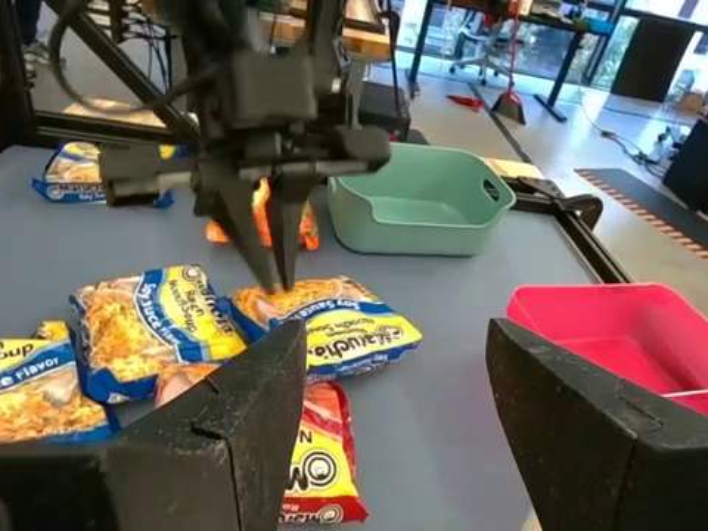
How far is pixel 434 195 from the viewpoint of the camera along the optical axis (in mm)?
639

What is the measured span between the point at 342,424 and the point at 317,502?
0.054 m

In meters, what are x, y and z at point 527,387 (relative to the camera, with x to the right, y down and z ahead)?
(0.031, 0.022, 0.086)

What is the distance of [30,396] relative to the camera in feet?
0.958

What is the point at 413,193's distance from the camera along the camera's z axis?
2.088 feet

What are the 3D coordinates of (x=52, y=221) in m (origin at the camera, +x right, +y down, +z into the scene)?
(-0.298, -0.043, 0.479)

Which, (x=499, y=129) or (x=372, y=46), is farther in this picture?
(x=499, y=129)

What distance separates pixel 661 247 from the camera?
8.325ft

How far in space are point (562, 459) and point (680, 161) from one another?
385.3 cm

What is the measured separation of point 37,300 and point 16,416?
142mm

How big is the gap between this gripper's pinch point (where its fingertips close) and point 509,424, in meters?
0.027

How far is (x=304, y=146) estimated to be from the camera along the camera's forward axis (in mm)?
314

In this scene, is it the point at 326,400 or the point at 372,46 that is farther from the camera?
the point at 372,46

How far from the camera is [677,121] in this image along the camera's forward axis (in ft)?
12.932

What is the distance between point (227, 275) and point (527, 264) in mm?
347

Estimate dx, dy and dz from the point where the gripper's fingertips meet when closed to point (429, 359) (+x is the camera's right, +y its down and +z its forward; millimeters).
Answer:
(53, 63, 310)

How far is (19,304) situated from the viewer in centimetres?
38.6

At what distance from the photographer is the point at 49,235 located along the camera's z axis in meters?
0.461

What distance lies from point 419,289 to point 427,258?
0.199ft

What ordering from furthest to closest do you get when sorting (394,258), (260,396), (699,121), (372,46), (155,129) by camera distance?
(699,121) → (372,46) → (155,129) → (394,258) → (260,396)

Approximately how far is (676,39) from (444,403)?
5.103 meters

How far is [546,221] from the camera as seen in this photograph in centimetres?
67.6

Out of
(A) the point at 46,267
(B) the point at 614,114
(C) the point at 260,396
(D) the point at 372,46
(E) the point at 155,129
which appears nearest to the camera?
(C) the point at 260,396

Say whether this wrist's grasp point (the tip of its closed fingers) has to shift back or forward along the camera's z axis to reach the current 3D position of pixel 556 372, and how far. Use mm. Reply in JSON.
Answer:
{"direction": "back", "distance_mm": 31}

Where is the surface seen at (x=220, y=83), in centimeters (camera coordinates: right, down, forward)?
(-7.4, -10.1, 26.8)

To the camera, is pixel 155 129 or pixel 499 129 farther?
pixel 499 129

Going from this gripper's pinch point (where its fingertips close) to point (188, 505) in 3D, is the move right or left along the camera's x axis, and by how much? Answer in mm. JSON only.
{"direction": "left", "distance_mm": 30}
